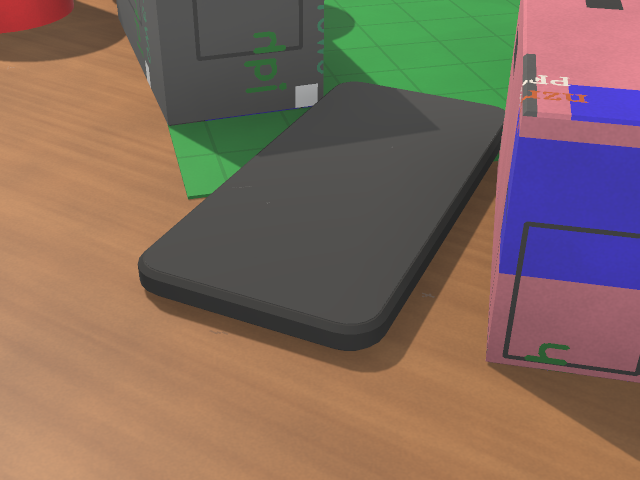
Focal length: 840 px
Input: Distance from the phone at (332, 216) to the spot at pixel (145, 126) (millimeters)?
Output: 107
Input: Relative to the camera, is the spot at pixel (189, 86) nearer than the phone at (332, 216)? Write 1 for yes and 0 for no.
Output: 0
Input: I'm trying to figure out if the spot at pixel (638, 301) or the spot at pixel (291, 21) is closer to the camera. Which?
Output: spot at pixel (638, 301)
